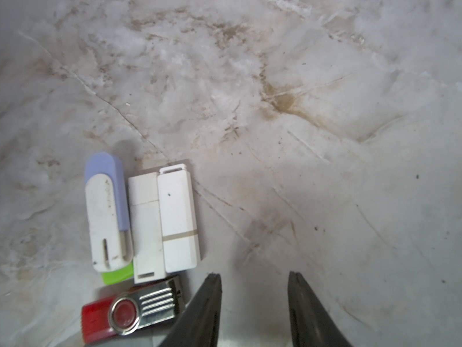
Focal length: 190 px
Which way must you shift to be aligned with the red drive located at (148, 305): left or right?

To grasp the red drive, the jaws have to slide left.

In the gripper's frame of reference, is the red drive up or down from the jaws' axis, and how much? Measure in millimetres.

On the wrist cam picture, the red drive is away from where the fingers aim, vertically, by 16 mm down.

